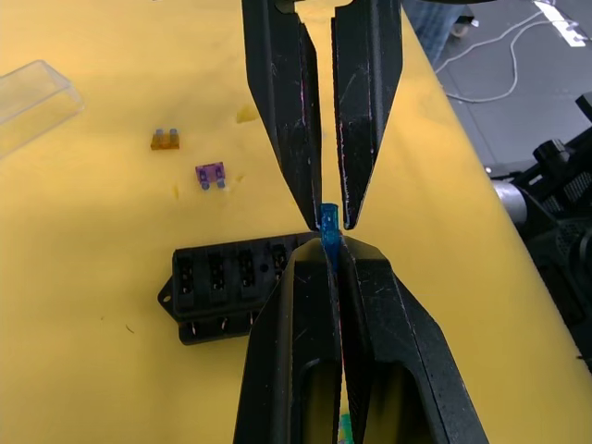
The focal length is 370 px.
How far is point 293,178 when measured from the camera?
91mm

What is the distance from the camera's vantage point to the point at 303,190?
0.091 meters

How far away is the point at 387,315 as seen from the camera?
0.212ft

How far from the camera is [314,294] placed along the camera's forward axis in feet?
0.219

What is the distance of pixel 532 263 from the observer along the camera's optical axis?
23.6 centimetres

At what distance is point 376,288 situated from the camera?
0.069m

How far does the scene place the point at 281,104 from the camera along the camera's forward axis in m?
0.088

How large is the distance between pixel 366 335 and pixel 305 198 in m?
0.040

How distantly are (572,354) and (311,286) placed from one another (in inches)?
8.53

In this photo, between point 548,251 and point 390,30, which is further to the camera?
point 548,251

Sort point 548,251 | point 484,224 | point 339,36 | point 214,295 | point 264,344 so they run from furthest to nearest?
point 548,251
point 484,224
point 214,295
point 339,36
point 264,344

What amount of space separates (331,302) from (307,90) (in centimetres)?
5.1

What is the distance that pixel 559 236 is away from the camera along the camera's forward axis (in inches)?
15.41

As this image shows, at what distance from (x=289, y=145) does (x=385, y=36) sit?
0.113ft

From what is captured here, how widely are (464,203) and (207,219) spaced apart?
0.177 m

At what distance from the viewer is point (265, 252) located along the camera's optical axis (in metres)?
0.190

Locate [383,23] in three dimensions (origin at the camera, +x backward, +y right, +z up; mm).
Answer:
(-86, 21, 46)

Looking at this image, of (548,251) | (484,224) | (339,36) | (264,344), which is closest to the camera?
(264,344)

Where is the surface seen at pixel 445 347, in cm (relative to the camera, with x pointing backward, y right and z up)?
(-6.2, 2.6, -2.2)

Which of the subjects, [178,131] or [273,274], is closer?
[273,274]

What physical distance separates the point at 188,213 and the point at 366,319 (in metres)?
0.182

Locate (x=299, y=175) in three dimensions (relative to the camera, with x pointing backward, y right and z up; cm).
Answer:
(-9.0, 0.1, 1.0)

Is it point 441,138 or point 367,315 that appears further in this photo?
point 441,138
